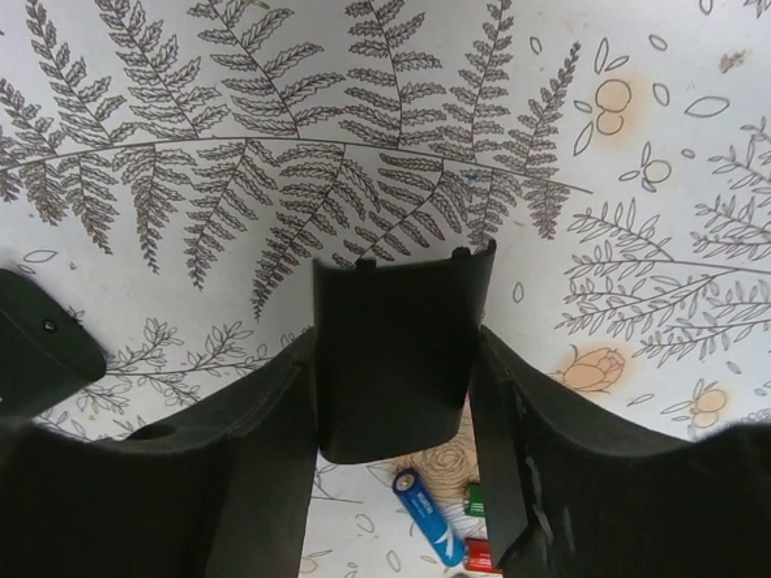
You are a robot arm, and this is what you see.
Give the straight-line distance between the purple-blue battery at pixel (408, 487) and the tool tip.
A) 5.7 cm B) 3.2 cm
A

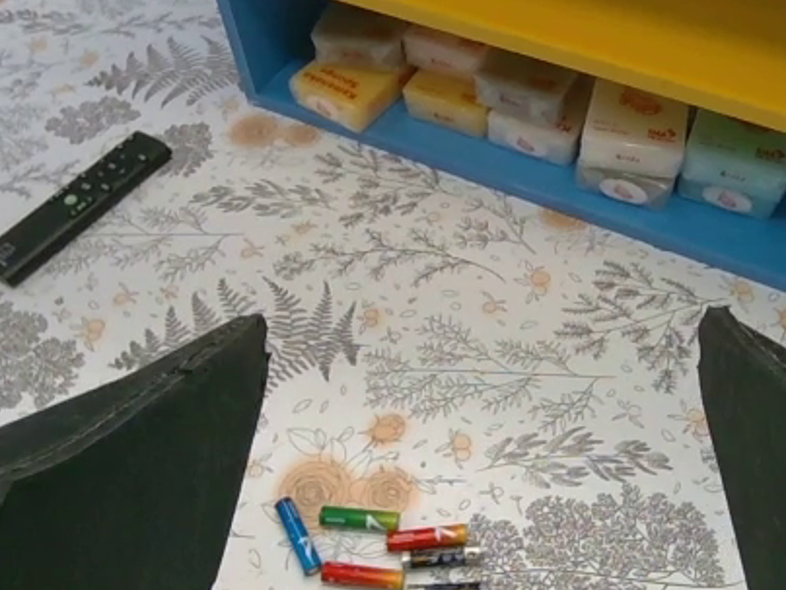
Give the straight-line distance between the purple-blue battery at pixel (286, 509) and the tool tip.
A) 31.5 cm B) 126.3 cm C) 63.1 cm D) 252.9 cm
A

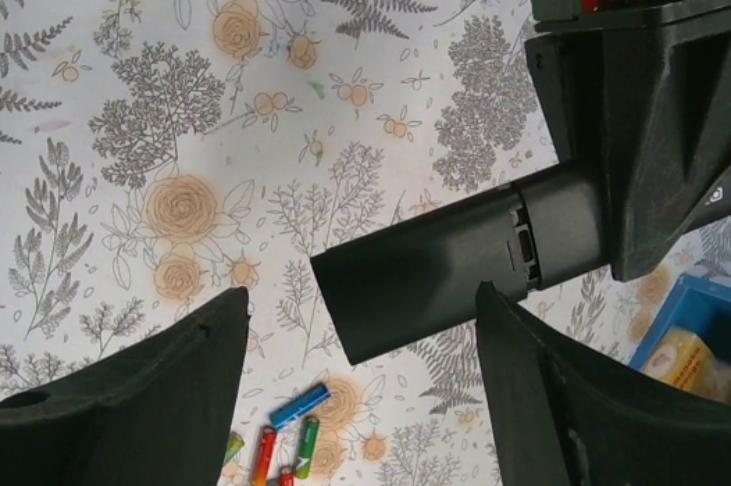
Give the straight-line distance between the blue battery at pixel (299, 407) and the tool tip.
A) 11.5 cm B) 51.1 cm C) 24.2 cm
C

